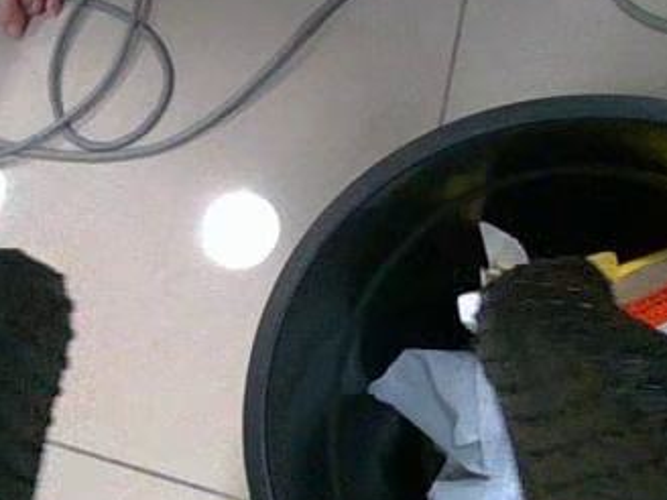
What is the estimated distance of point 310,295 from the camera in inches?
14.02

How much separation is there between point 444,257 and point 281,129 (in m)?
0.272

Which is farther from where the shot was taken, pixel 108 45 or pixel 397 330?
pixel 108 45

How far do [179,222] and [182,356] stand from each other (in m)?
0.110

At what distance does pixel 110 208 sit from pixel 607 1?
1.359 feet

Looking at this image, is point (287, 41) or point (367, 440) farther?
point (287, 41)

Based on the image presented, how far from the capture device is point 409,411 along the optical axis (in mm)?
437

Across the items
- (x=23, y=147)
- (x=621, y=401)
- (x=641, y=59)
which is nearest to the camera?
(x=621, y=401)

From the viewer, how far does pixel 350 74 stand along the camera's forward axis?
648 millimetres

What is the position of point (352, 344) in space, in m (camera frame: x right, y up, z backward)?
(0.008, -0.046, -0.407)

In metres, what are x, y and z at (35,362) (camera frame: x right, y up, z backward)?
(-0.031, -0.012, -0.084)

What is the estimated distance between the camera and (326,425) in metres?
0.394

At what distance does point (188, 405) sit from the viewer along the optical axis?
0.612 meters

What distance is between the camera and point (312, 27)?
66.6 centimetres

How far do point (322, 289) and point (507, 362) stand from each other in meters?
0.269

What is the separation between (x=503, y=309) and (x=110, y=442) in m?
0.577

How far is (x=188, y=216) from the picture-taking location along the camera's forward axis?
65.6cm

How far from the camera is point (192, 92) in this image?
687 millimetres

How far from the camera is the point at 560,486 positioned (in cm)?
8.1

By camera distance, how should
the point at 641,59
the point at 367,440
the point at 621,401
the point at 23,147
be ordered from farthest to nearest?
the point at 23,147, the point at 641,59, the point at 367,440, the point at 621,401

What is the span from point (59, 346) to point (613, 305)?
61 millimetres

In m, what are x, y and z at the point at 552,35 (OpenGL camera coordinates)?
(0.155, 0.155, -0.610)
